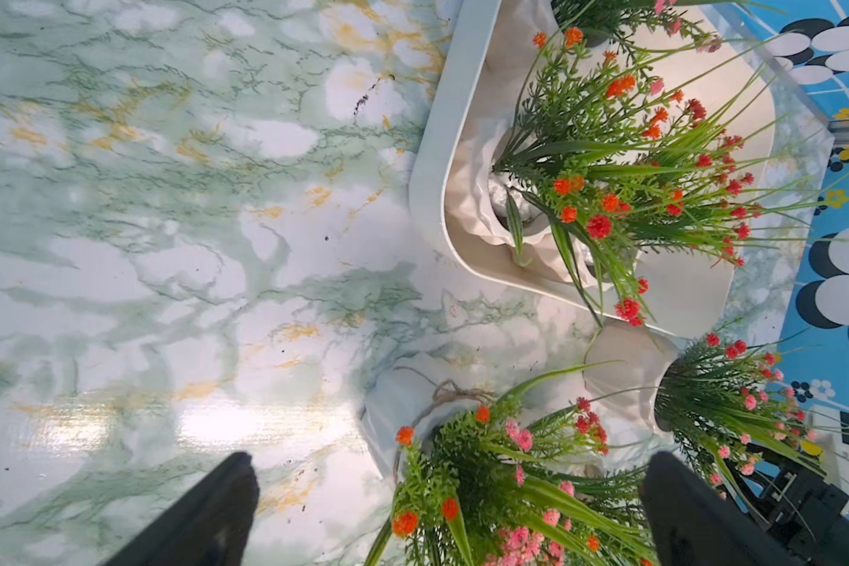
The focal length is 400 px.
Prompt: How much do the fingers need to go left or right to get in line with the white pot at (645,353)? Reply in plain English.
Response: For the white pot at (645,353): 20.5 centimeters to the right.

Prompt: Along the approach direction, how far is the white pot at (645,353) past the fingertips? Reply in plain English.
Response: Approx. 25.4 centimeters.

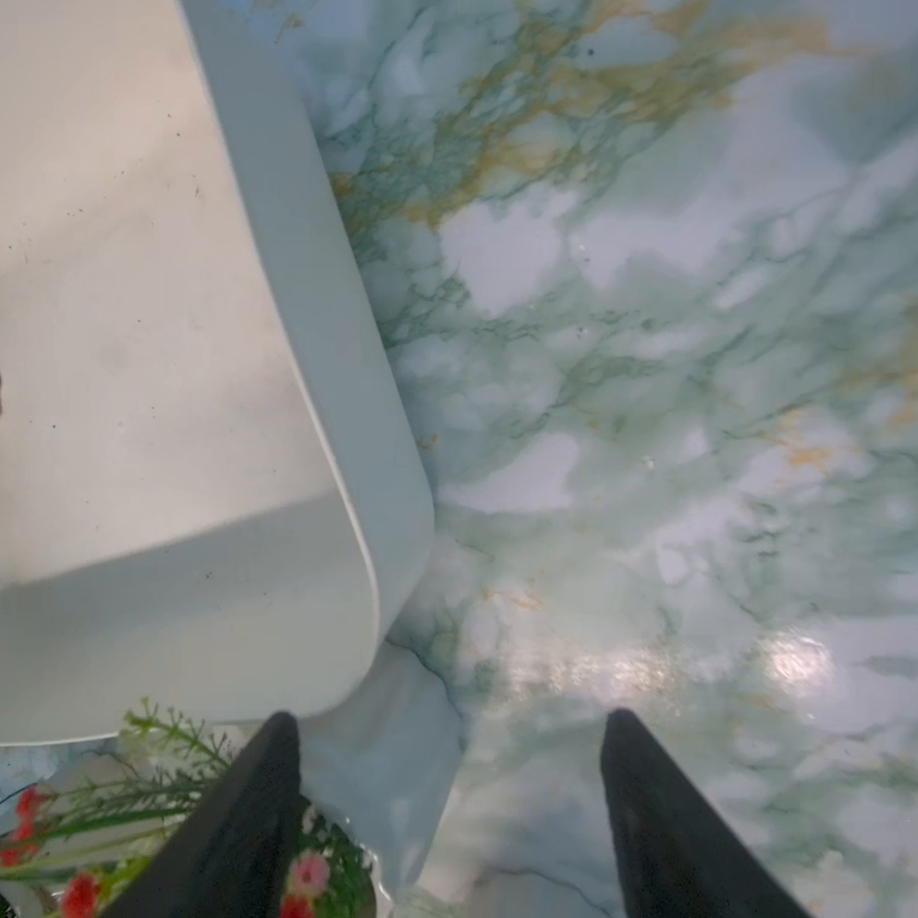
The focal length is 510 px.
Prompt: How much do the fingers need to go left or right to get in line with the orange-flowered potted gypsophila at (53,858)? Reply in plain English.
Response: For the orange-flowered potted gypsophila at (53,858): 11.6 centimeters to the left.

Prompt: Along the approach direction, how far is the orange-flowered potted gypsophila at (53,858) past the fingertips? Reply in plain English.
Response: Approx. 2.3 centimeters.

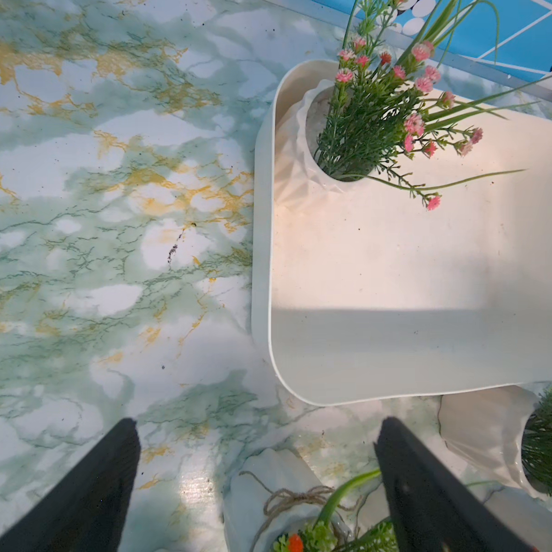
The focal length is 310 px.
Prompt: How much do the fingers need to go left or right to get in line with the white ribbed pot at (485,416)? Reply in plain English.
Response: For the white ribbed pot at (485,416): 23.4 centimeters to the right.

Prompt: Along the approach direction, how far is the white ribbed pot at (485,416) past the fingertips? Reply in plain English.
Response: Approx. 14.8 centimeters.

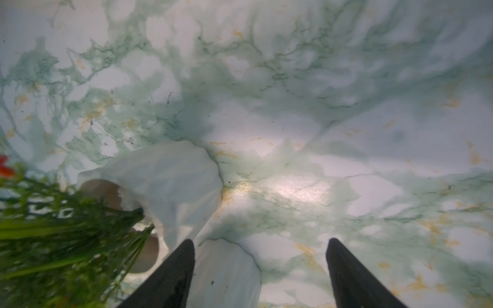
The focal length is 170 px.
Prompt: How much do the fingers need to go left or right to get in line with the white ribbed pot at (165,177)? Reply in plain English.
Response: For the white ribbed pot at (165,177): 6.8 centimeters to the left.

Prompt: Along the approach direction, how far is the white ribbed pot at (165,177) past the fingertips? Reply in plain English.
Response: Approx. 4.3 centimeters.

